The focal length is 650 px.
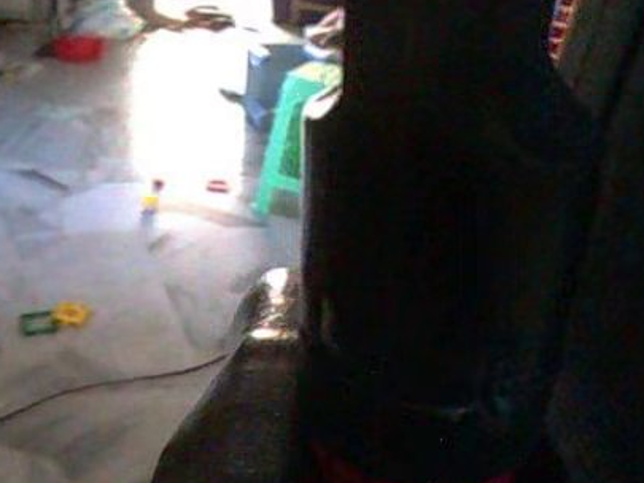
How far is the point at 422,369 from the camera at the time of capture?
0.057 m

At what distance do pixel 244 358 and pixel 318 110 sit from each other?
0.098 feet

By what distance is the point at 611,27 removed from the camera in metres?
0.824

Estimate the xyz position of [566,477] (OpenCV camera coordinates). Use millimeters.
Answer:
(22, 22, 58)

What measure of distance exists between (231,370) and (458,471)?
0.028 m

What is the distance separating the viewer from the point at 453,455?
0.197 feet

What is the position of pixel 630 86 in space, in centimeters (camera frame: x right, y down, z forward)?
(40.2, -20.2, 84.5)

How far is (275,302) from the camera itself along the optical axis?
0.083m

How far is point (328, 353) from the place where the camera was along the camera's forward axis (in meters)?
0.061

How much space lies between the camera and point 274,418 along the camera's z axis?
65 millimetres

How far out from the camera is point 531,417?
6.1 centimetres

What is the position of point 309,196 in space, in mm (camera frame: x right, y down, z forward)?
(-1, -4, 62)

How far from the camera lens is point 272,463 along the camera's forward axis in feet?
0.197

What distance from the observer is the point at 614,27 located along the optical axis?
0.822 meters
